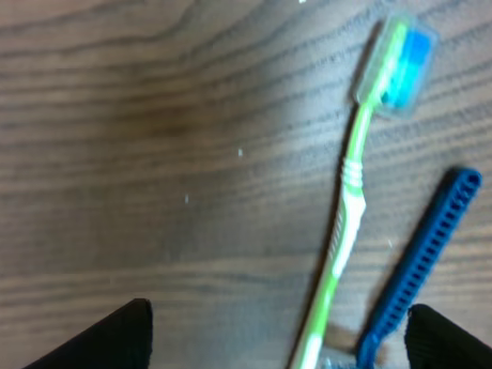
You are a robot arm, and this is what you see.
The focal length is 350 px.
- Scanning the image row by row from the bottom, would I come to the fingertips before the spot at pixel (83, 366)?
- No.
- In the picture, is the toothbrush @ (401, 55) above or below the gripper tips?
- In the picture, the toothbrush @ (401, 55) is above the gripper tips.
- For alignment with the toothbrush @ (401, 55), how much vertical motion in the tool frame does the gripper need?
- Move 6.2cm up.
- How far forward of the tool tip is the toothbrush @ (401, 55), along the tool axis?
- About 7.1cm, forward only.
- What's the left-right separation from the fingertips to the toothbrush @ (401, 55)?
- Looks like 4.6cm to the right.
